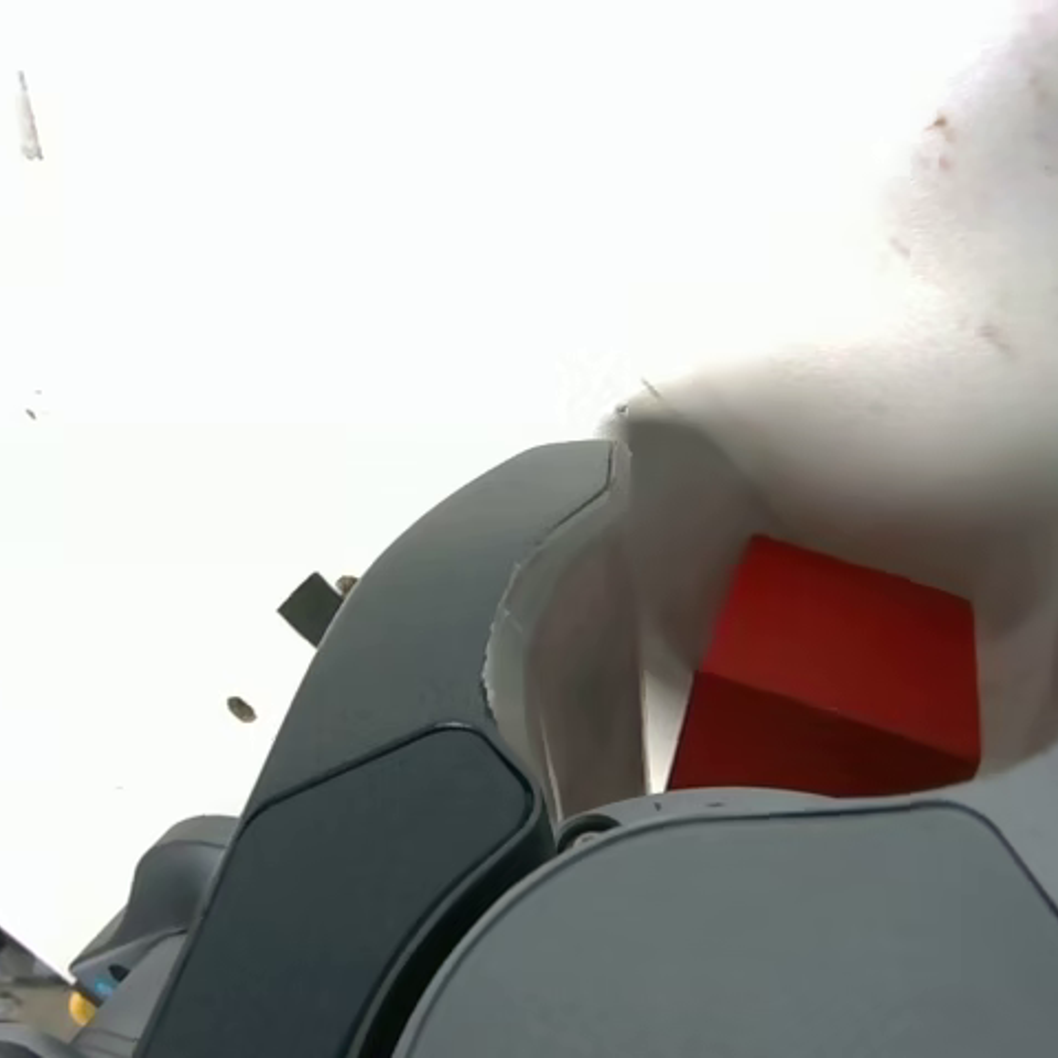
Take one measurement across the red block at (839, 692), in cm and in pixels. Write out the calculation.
Physical size ≈ 3.9 cm
Endpoints: (705, 660), (979, 727)
Apparent size = sqrt((979 - 705)^2 + (727 - 660)^2) = 282 px
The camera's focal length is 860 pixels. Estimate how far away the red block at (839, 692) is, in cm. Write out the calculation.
Depth = focal length * physical size / apparent size = 860 * 3.9 / 282 = 11.9 cm
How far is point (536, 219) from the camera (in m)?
0.138
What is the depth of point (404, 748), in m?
0.073
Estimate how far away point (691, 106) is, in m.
0.123
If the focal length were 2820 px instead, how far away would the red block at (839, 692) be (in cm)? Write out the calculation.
Depth = focal length * physical size / apparent size = 2820 * 3.9 / 282 = 39.0 cm
